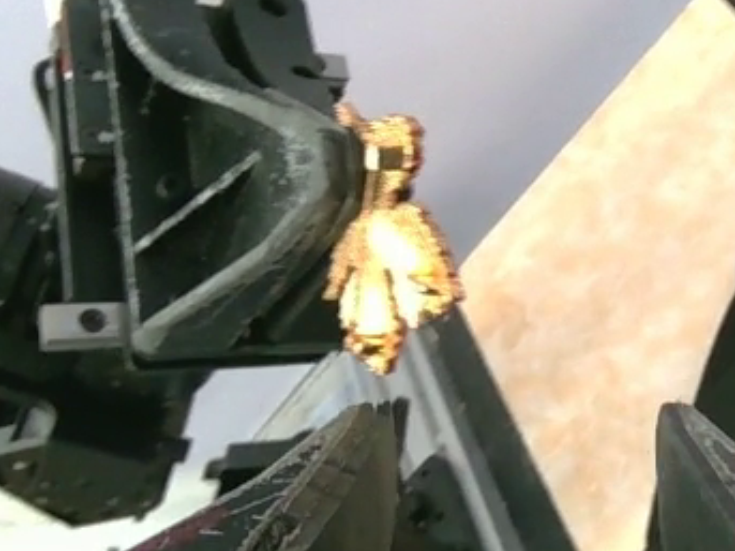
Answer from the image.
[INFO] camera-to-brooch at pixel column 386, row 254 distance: 0.16 meters
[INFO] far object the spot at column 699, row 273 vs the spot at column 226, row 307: the spot at column 699, row 273
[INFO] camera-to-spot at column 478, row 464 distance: 0.56 meters
